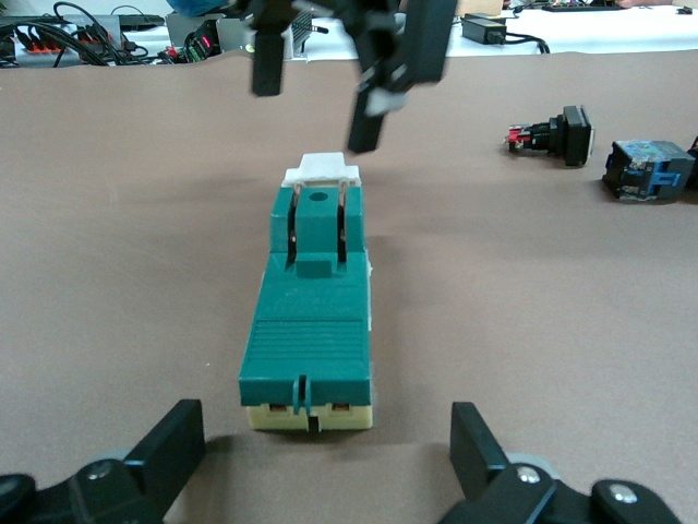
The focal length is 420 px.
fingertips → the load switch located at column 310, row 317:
1.8 in
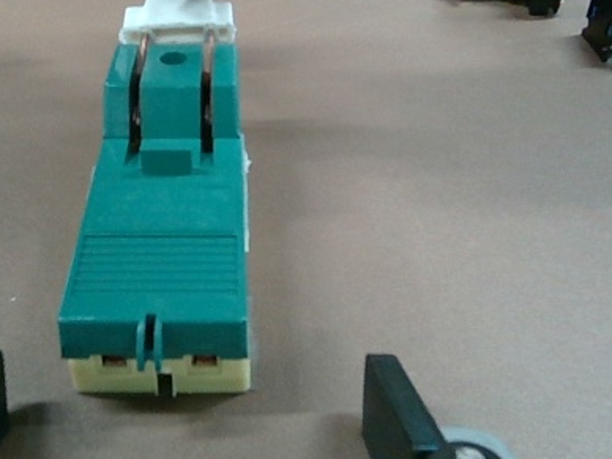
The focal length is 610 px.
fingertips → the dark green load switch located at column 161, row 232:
1.8 in
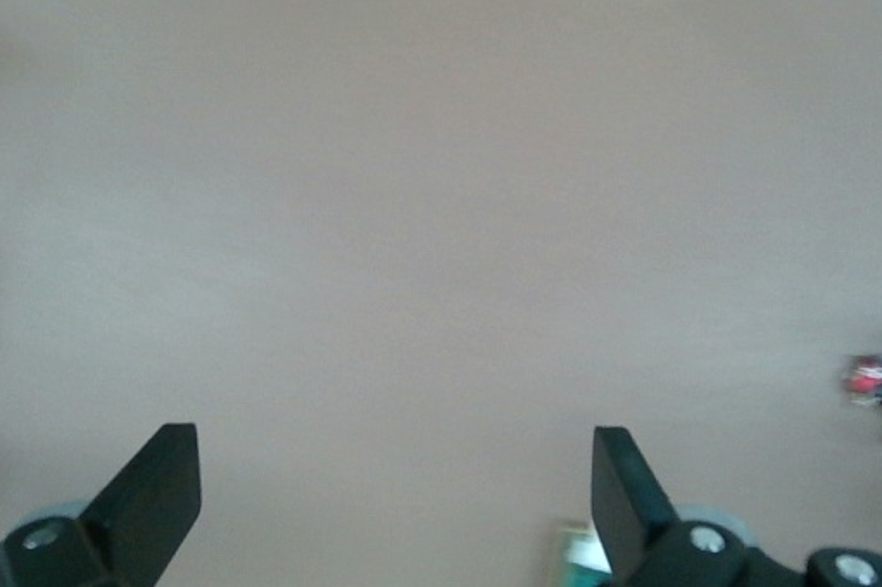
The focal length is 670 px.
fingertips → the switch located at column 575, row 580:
12.4 in
